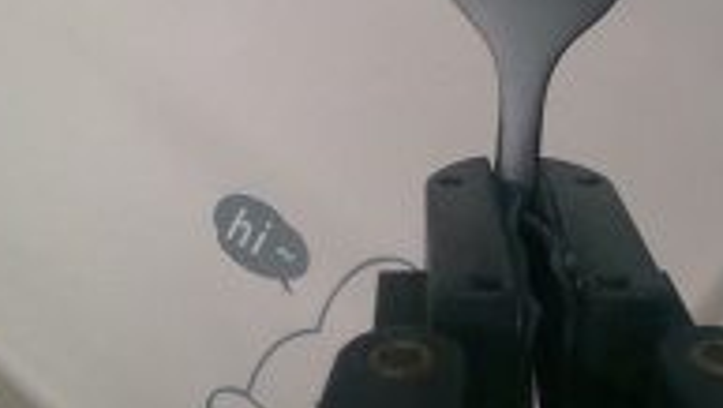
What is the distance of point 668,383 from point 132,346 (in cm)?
20.5

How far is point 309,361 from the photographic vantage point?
0.767ft

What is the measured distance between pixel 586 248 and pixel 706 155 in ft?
0.486

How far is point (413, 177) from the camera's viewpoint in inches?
9.04

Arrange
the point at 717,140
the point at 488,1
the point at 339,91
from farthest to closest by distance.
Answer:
1. the point at 339,91
2. the point at 717,140
3. the point at 488,1

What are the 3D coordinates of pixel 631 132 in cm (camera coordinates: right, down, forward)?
(7.4, -1.9, 21.5)

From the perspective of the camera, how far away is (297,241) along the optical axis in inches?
9.31

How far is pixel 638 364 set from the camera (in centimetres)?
7.4

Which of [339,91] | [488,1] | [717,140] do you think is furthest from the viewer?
[339,91]

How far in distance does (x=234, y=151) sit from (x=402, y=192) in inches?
2.04

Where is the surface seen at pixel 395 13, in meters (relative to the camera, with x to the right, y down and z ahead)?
(0.010, -0.055, 0.233)

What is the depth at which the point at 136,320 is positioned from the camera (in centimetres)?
24.7

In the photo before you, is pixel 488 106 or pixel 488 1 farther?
pixel 488 106

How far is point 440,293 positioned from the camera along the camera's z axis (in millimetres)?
76

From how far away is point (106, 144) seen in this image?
0.253m

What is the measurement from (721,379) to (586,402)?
0.015 meters

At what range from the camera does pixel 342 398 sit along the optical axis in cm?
6.7

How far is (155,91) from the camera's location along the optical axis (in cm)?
25.0

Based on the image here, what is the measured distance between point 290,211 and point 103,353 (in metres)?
0.070

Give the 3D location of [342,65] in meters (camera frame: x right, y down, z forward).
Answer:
(-0.005, -0.040, 0.236)

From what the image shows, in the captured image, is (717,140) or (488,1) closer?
(488,1)

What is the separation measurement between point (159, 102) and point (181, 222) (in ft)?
0.121
